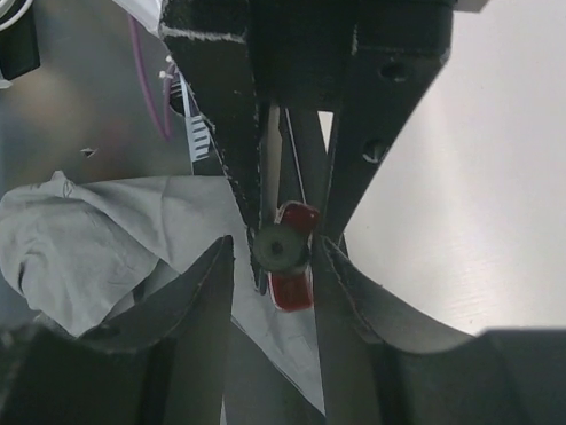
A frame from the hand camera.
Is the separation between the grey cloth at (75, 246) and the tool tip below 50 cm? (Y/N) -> Y
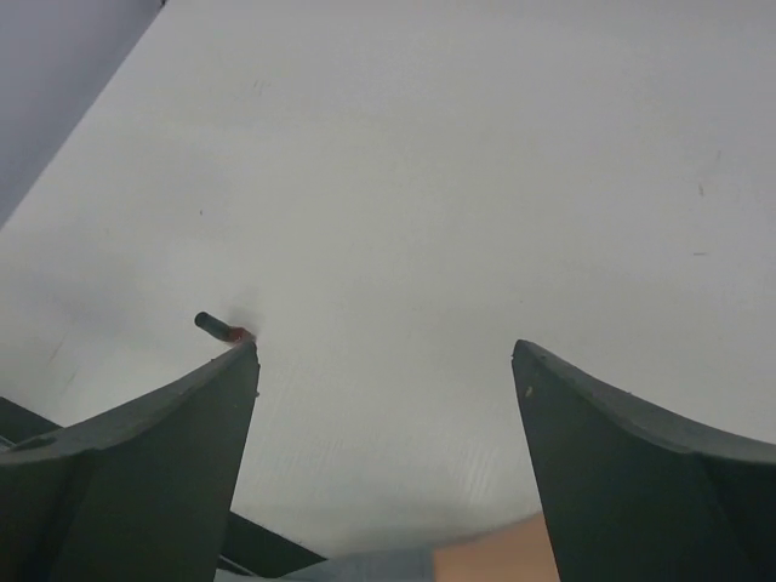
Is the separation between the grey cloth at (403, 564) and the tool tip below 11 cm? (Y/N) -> N
